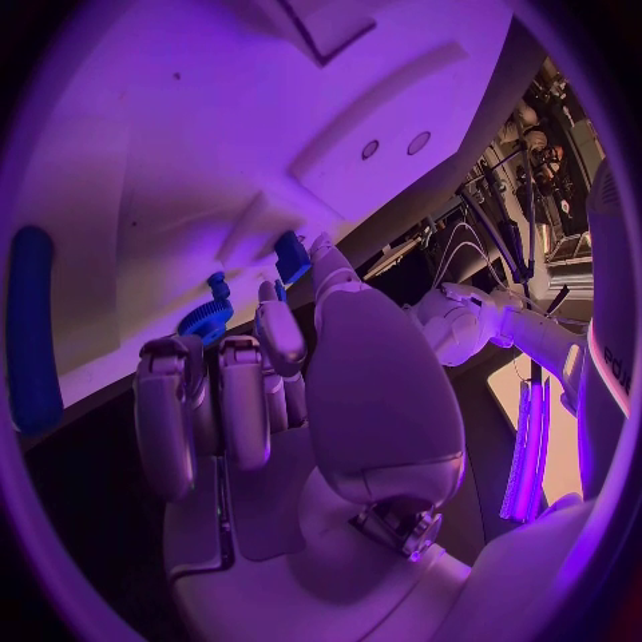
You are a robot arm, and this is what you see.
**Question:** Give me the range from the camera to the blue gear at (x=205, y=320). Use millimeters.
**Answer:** 151

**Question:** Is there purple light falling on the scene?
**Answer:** Yes, much of the scene is bathed in purple light.

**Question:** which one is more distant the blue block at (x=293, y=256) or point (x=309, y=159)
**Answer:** blue block at (x=293, y=256)

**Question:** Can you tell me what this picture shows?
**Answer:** A wide-angle view shows a robotic hand reaching toward a pale surface with a few blue objects on it, under purple light, with a cluttered room behind.

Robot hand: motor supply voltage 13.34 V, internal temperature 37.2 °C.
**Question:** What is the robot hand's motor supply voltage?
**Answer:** 13.34 V

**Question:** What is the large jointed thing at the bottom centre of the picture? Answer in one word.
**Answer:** Hand

